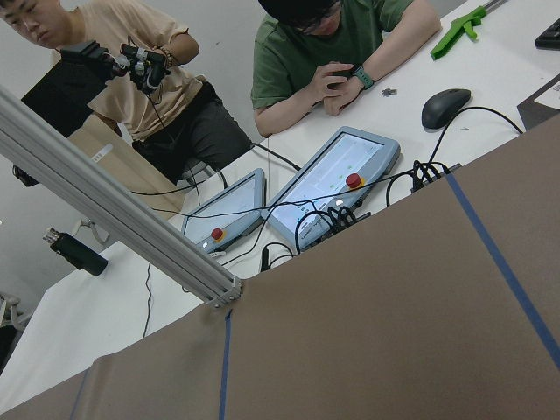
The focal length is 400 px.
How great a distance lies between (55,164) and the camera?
50.6 centimetres

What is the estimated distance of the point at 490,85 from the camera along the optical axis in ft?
2.600

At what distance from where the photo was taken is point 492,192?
503 millimetres

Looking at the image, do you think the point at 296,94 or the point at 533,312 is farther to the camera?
the point at 296,94

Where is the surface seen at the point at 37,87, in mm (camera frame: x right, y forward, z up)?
(-656, 1085, 327)

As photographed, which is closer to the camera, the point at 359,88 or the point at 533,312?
the point at 533,312

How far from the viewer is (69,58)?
104.8cm

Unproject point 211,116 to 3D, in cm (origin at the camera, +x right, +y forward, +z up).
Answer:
(-27.0, 156.9, 35.6)

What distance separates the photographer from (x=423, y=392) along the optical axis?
40.2 centimetres

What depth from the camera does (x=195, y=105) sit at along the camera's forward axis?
162.1 cm

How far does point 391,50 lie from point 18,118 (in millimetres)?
874

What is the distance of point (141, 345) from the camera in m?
0.776

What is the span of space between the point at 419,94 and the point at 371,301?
59.6cm

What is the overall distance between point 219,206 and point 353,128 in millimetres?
422

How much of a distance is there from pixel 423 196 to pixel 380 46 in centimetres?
65.0

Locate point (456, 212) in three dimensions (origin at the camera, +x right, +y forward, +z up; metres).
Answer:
(0.224, 0.518, -0.004)

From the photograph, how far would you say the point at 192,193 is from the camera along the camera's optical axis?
4.461 feet

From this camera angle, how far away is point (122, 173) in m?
1.262

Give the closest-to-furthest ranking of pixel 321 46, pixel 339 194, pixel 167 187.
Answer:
1. pixel 339 194
2. pixel 321 46
3. pixel 167 187

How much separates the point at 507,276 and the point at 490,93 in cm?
49.0

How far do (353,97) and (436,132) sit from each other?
33.2 centimetres

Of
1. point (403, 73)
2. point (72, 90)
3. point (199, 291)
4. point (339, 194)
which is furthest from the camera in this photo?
point (72, 90)

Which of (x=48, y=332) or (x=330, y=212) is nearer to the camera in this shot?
(x=330, y=212)
